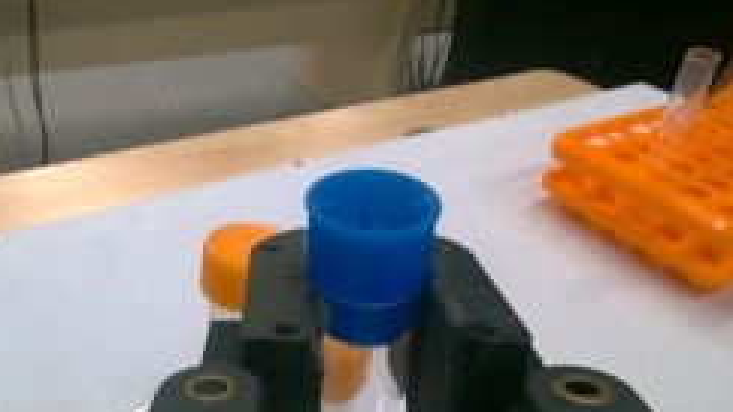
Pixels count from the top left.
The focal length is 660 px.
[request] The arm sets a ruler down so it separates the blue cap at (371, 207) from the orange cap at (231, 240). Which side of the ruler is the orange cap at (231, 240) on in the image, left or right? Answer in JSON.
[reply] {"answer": "left"}
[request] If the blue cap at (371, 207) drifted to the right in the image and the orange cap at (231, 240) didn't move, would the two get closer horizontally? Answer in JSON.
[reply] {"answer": "no"}
